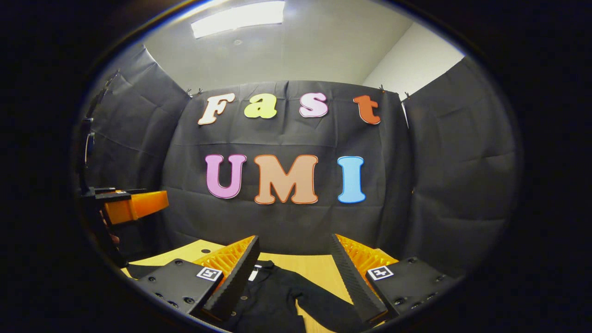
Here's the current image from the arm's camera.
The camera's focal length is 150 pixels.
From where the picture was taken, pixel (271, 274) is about 0.526 m away.
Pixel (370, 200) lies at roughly 0.807 m from the camera.
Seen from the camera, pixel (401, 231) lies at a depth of 0.786 m.
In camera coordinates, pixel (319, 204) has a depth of 0.837 m.
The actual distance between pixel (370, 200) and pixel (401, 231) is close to 0.376 m.
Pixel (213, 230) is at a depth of 0.830 m.
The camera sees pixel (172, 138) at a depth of 0.943 m.
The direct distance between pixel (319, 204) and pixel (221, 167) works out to 0.646 m.
